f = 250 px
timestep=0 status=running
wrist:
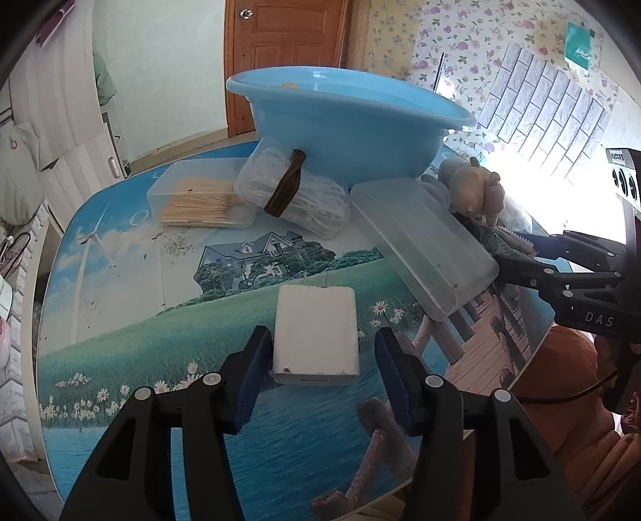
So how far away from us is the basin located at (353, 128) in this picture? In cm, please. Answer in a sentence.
The camera sees the basin located at (353, 128) at a depth of 14.3 centimetres.
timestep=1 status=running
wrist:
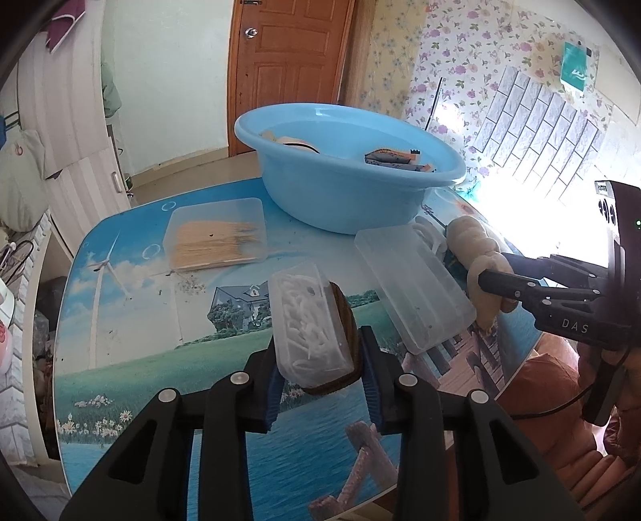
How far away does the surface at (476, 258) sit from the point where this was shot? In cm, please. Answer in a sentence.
The range from the camera to the surface at (476, 258) is 18.9 centimetres.
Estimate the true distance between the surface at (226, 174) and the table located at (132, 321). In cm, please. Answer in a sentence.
The distance from the surface at (226, 174) to the table located at (132, 321) is 137.9 centimetres.
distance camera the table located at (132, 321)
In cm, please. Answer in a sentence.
The table located at (132, 321) is at a depth of 15.1 centimetres.
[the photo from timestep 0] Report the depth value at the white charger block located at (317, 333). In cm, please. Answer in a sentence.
The distance from the camera to the white charger block located at (317, 333) comes out to 10.6 centimetres.
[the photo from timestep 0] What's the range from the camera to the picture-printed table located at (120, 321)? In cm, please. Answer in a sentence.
The picture-printed table located at (120, 321) has a depth from the camera of 11.8 centimetres.
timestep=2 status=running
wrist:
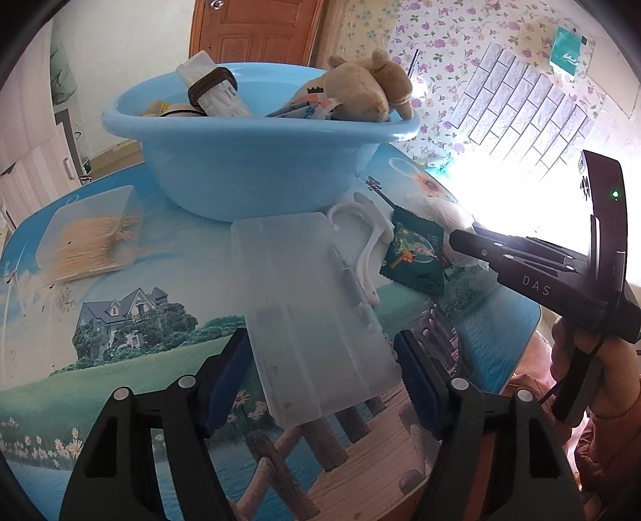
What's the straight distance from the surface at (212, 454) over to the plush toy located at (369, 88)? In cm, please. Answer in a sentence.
In the real scene, the surface at (212, 454) and the plush toy located at (369, 88) are separated by 19.0 centimetres, point to point.
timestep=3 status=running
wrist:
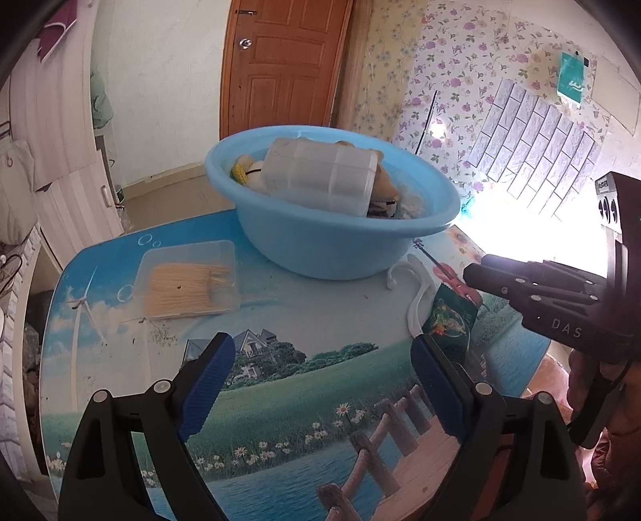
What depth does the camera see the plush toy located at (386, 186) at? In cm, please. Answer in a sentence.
In this image, the depth of the plush toy located at (386, 186) is roughly 20.8 centimetres.
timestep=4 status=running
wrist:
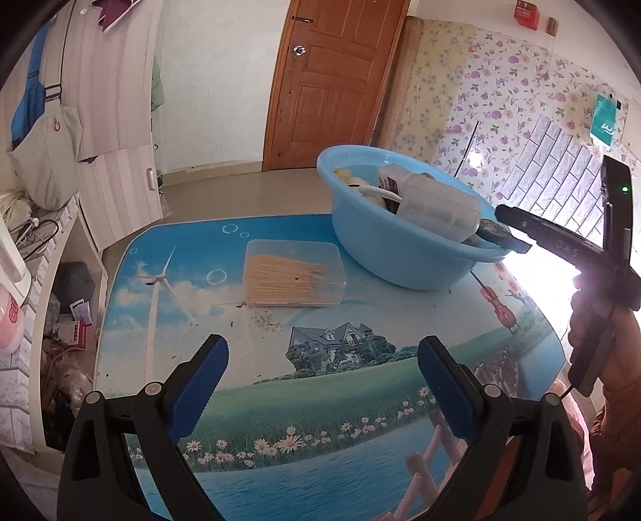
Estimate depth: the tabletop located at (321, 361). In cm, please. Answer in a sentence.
The tabletop located at (321, 361) is at a depth of 18.5 centimetres.
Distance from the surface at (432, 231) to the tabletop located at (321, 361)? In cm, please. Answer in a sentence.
Going straight from the tabletop located at (321, 361) to the surface at (432, 231) covers 13.2 centimetres.
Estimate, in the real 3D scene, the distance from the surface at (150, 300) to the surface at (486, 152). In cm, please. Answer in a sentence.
A straight line from the surface at (150, 300) to the surface at (486, 152) would be 163.4 centimetres long.
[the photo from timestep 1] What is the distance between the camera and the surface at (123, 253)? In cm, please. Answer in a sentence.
The surface at (123, 253) appears at a camera distance of 19.5 centimetres.
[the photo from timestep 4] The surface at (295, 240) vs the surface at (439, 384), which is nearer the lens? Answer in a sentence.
Of the surface at (295, 240) and the surface at (439, 384), the camera is closer to the surface at (439, 384).
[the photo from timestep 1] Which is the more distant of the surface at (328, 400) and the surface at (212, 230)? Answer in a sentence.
Checking the surface at (328, 400) against the surface at (212, 230), the farther from the camera turns out to be the surface at (212, 230).
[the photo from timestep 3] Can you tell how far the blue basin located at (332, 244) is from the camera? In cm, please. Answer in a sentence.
In camera coordinates, the blue basin located at (332, 244) has a depth of 16.8 centimetres.
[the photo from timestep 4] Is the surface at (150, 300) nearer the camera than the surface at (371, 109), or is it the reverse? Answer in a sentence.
Of the surface at (150, 300) and the surface at (371, 109), the lower depth value goes to the surface at (150, 300).
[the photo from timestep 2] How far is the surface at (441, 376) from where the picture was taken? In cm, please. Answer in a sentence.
The estimated depth of the surface at (441, 376) from the camera is 7.6 centimetres.
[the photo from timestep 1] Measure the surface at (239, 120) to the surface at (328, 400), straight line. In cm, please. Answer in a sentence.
Between the surface at (239, 120) and the surface at (328, 400), the distance is 25.8 centimetres.
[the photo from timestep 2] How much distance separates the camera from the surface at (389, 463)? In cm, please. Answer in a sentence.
As far as I can tell, the surface at (389, 463) is 9.5 centimetres from the camera.
